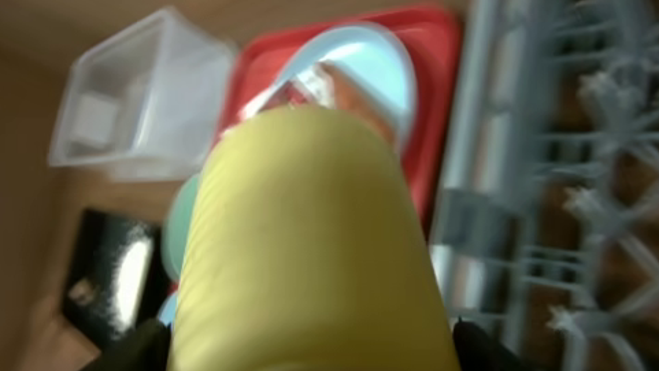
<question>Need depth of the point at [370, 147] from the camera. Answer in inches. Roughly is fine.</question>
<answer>4 inches.</answer>
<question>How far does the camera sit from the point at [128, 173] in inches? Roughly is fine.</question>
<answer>28 inches.</answer>
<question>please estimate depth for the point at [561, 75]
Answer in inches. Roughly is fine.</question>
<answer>12 inches.</answer>
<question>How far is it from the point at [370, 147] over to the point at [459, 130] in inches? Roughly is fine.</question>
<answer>5 inches.</answer>
